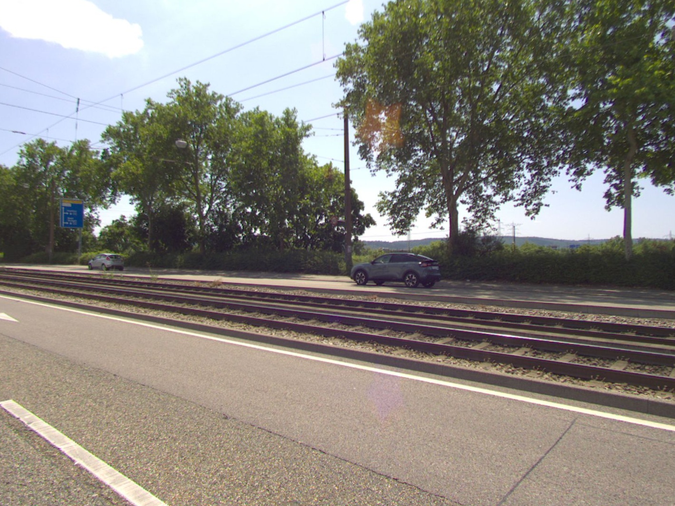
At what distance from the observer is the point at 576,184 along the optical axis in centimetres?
2664

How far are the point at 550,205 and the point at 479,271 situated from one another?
17.6 feet

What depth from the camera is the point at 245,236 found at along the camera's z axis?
4605 centimetres

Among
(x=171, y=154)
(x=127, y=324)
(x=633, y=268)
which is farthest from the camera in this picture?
(x=171, y=154)

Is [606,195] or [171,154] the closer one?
[606,195]

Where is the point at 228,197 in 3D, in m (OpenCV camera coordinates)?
(-9.20, -4.62, 39.79)

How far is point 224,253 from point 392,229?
17567 millimetres

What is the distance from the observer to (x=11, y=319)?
419 inches

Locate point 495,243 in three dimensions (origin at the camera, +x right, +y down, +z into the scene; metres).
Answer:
(9.09, -0.57, 27.43)

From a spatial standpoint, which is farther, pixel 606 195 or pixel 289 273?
pixel 289 273

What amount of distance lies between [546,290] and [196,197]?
106 feet

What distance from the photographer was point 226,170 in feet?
126

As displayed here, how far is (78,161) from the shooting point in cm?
6526

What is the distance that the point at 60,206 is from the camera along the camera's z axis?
2213 inches

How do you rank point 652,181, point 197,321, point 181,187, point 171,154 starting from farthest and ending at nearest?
point 181,187 → point 171,154 → point 652,181 → point 197,321

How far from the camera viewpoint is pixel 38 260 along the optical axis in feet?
210

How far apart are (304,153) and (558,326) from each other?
31544 millimetres

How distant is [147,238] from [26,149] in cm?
2860

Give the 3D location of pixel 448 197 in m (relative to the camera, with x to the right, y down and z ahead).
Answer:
(6.73, -3.28, 28.69)

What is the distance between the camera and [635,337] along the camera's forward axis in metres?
8.09

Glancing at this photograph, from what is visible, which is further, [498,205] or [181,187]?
[181,187]

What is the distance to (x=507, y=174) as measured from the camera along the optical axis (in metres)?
24.7

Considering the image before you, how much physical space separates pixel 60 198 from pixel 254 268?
1664 inches
